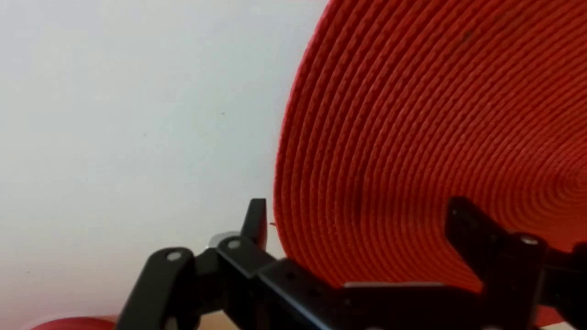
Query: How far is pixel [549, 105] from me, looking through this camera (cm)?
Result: Around 15.9 cm.
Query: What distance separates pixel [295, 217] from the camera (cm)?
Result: Roughly 18.0 cm.
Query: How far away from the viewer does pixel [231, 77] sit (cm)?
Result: 13.8 cm, roughly.
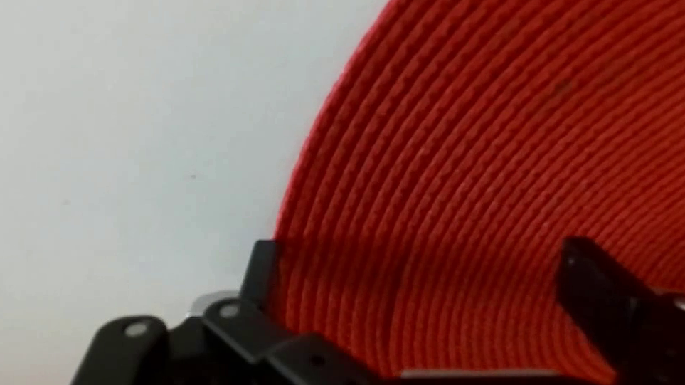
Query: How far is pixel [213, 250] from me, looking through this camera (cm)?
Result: Around 16.0 cm.
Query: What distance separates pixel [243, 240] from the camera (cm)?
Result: Roughly 16.0 cm.
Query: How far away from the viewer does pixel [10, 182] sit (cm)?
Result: 13.6 cm, roughly.
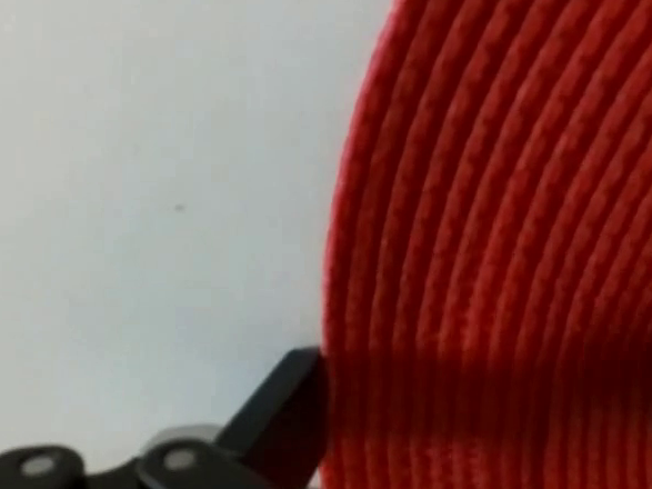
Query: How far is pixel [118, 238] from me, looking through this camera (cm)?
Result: Around 13.5 cm.
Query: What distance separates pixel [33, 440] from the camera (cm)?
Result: Roughly 15.7 cm.
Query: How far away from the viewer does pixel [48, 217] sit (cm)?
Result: 13.2 cm, roughly.
